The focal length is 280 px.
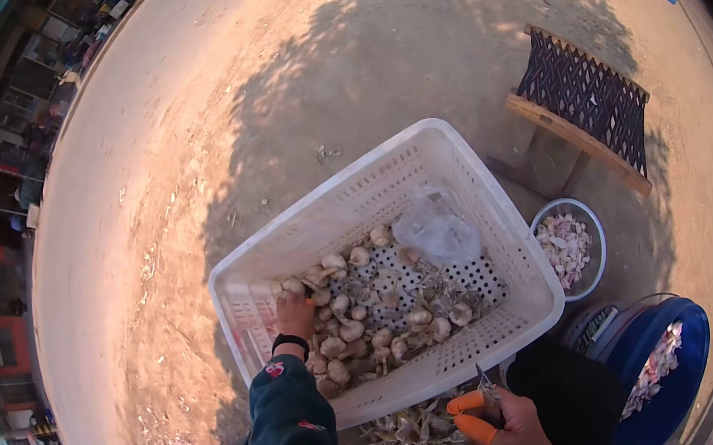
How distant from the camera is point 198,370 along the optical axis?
0.90 m

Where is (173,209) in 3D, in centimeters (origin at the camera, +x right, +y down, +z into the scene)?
(-87.0, -7.3, 111.3)

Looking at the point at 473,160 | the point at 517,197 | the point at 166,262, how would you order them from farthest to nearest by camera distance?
the point at 166,262 > the point at 517,197 > the point at 473,160

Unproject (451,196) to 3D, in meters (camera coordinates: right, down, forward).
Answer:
(0.200, -0.055, 0.561)

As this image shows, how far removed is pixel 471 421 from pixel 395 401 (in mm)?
162

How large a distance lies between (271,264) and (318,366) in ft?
0.85

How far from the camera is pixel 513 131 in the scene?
65.9 cm

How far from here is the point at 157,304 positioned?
108.0 centimetres

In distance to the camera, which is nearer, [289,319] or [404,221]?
[289,319]

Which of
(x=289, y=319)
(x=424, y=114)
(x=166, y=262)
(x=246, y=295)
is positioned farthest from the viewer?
(x=166, y=262)

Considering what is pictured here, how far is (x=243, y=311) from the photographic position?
524 millimetres

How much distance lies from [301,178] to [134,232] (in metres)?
1.22

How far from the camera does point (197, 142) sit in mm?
1135

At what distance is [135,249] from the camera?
1.21 meters

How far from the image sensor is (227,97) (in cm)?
111.9

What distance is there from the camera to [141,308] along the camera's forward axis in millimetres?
1154

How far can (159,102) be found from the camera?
1.36 metres

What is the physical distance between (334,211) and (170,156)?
1226 millimetres

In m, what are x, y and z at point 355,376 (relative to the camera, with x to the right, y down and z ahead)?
(-0.001, 0.352, 0.566)

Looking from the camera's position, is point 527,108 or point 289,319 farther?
point 289,319

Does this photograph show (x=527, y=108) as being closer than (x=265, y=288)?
Yes

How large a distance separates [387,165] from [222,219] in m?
0.74

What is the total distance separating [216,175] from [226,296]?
26.65 inches
